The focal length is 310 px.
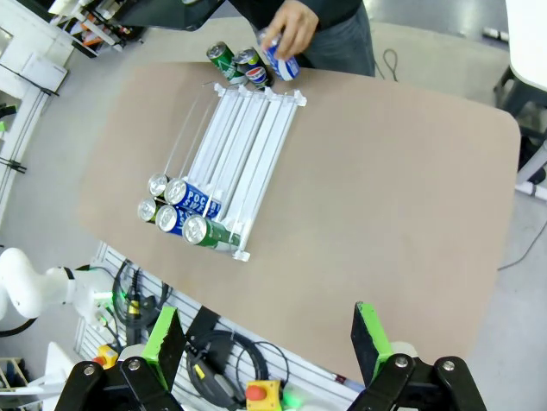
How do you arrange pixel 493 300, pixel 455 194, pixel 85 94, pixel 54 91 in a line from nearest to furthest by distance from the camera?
1. pixel 455 194
2. pixel 493 300
3. pixel 85 94
4. pixel 54 91

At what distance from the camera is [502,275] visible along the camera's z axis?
1.128 metres

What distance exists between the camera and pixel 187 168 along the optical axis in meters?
0.759

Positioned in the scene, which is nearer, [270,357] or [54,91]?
[270,357]

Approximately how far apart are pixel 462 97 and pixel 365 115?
1.203 metres

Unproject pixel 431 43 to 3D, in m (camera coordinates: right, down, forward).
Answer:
(0.936, -0.965, 1.529)

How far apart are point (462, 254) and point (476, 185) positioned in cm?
13.3

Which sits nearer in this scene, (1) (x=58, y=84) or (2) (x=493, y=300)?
(2) (x=493, y=300)

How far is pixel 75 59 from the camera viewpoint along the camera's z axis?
3213 millimetres

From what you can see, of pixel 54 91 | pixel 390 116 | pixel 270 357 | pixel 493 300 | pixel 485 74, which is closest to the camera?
pixel 390 116

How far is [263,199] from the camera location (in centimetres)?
65.8

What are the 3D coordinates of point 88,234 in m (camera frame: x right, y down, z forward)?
(-1.455, 0.220, 2.173)

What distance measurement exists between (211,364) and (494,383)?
125.9 centimetres

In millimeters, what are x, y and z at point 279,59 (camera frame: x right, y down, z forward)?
(13, -288, 574)

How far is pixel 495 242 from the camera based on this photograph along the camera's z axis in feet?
1.532

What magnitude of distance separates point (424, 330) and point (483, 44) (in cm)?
180.3

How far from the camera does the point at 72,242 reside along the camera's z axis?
2.257 meters

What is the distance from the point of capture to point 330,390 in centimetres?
63.8

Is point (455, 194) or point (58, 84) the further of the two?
point (58, 84)

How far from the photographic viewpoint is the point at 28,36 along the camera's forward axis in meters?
2.650

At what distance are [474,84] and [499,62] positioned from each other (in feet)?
0.862

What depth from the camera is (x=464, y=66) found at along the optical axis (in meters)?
1.428

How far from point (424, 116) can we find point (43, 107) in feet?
14.613
